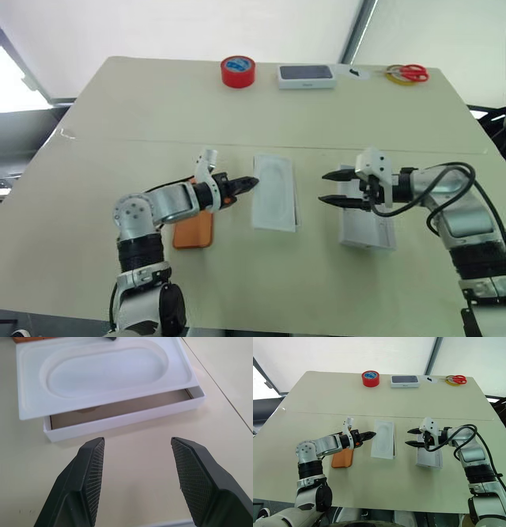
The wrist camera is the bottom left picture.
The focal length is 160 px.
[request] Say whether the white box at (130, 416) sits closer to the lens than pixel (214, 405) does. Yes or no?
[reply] yes
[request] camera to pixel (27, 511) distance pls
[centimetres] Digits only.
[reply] 12.4
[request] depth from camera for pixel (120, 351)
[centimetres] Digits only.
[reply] 18.4
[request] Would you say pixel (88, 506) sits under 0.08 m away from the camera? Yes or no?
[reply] yes
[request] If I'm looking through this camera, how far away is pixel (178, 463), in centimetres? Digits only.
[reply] 9.3
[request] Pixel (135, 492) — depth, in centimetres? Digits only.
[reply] 12.3
